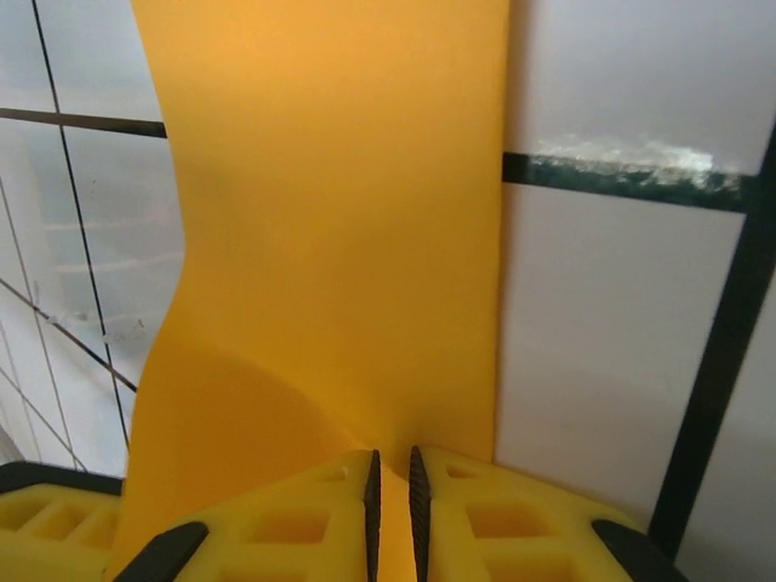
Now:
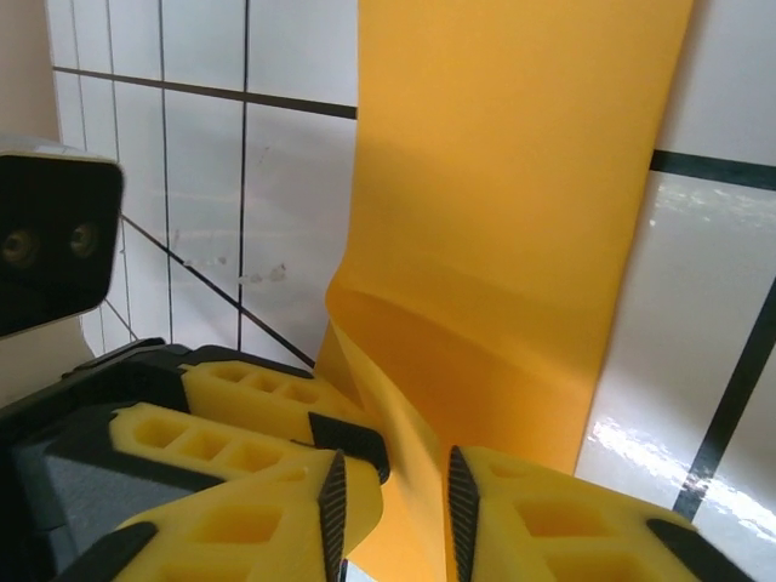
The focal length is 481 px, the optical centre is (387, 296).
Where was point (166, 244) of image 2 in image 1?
[29, 297]
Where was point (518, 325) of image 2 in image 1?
[394, 397]
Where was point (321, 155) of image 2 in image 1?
[148, 187]
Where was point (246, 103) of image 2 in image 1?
[62, 127]
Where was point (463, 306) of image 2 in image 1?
[330, 371]
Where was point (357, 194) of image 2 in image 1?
[192, 234]
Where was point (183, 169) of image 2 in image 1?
[24, 210]
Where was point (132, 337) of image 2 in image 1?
[24, 401]
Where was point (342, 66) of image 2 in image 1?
[144, 71]
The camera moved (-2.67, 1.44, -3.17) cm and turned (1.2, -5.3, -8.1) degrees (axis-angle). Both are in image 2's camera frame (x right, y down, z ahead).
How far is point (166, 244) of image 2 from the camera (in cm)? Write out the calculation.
Match in image 1: (29, 297)
Lens distortion: small
With the camera's turn undone = (29, 297) rotated by (-1.2, 5.3, 8.1) degrees = (96, 262)
Disparity in x = 96 - 166 = -70 px
Pixels from centre = 96 - 387 = -291 px
Depth = (focal length * move right - pixels from centre * move ahead) / disparity = (481 * (-2.67) - (-291) * (-3.17)) / (-70) = (-1284.27 - 922.47) / (-70) = -2206.74 / (-70) = 31.5 cm
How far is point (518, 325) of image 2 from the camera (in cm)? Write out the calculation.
Match in image 1: (394, 397)
Lens distortion: small
With the camera's turn undone = (394, 397) rotated by (-1.2, 5.3, 8.1) degrees = (423, 411)
Disparity in x = 423 - 518 = -95 px
Pixels from centre = 423 - 387 = 36 px
Depth = (focal length * move right - pixels from centre * move ahead) / disparity = (481 * (-2.67) - 36 * (-3.17)) / (-95) = (-1284.27 - (-114.12)) / (-95) = -1170.15 / (-95) = 12.3 cm
